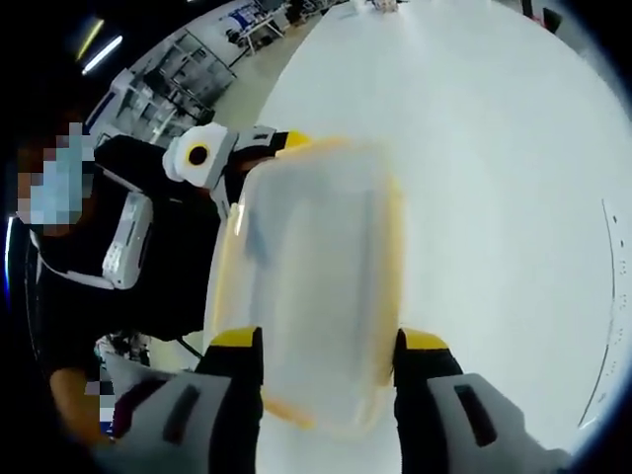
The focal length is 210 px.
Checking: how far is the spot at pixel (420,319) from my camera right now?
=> around 0.188 m
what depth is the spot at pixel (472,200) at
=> around 0.195 m
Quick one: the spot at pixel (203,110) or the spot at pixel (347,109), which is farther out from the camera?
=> the spot at pixel (203,110)
